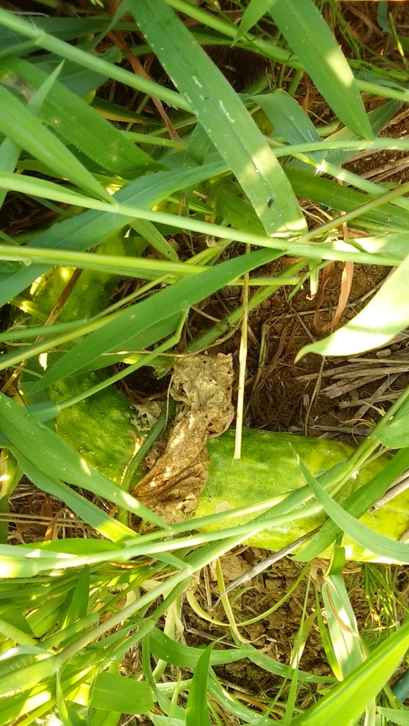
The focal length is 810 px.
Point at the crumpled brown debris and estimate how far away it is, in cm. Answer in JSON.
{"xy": [190, 434], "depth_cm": 46.4}
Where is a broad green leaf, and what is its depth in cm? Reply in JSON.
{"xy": [151, 317], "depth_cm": 37.1}
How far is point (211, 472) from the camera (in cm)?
47.1
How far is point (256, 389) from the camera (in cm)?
52.9
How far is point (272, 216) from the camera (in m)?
0.354
